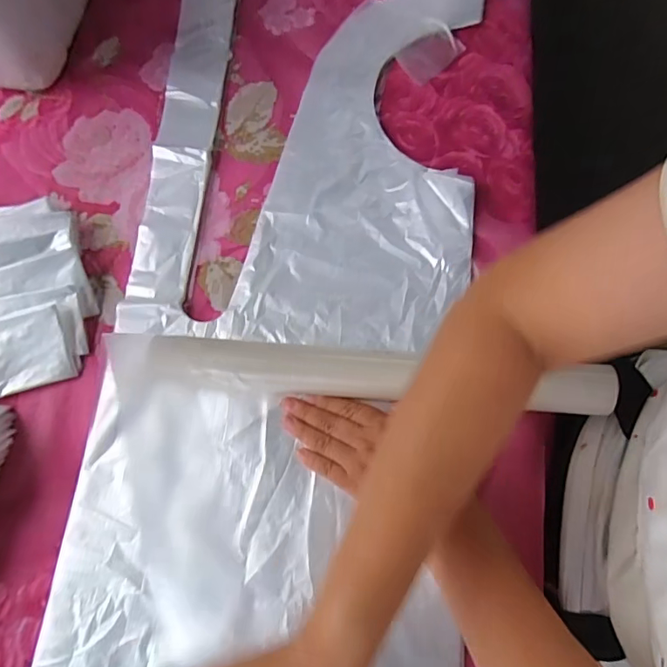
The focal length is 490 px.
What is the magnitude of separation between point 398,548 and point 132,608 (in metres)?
0.238

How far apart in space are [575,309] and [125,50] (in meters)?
0.551

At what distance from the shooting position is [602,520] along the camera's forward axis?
343mm

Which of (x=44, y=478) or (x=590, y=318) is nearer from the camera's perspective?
(x=590, y=318)

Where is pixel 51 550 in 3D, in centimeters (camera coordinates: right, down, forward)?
(-21.9, 17.2, 38.2)

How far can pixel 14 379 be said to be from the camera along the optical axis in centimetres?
42.7

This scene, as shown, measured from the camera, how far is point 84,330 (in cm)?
44.3

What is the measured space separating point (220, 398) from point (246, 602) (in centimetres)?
15.8

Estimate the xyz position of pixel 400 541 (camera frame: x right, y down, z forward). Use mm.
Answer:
(34, 106, 237)

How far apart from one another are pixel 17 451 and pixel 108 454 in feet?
0.271

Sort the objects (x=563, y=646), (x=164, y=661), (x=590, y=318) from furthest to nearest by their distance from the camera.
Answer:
(x=164, y=661) → (x=563, y=646) → (x=590, y=318)

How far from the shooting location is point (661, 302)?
206 mm

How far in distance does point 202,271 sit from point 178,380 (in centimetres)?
11.1

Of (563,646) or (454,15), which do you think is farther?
(454,15)

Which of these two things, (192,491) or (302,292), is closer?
(192,491)

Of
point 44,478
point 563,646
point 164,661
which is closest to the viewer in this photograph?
point 563,646

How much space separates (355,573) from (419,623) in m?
0.149

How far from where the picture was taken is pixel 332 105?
1.644ft

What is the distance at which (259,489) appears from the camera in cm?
38.0

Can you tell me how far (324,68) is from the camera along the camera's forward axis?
51.2 centimetres

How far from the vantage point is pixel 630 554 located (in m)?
0.292

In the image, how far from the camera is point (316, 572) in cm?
34.5

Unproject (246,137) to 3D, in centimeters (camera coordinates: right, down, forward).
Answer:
(-8.5, -19.1, 50.7)
